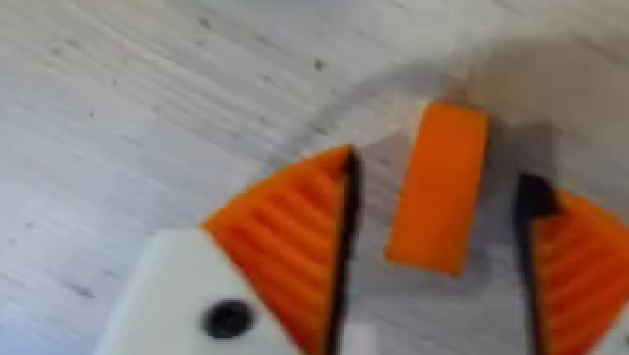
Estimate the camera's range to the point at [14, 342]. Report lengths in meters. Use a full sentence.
The z-distance from the camera to the point at [14, 342] is 0.294 m.
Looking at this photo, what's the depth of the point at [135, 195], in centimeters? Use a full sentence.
The point at [135, 195] appears at a camera distance of 27.6 cm.
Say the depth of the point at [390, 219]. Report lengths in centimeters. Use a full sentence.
The camera sees the point at [390, 219] at a depth of 25.6 cm.
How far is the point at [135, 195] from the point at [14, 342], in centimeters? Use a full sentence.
In the real scene, the point at [135, 195] and the point at [14, 342] are separated by 7.7 cm, point to point.
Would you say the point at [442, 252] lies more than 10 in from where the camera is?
Nope
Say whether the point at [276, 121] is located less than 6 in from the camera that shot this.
Nope
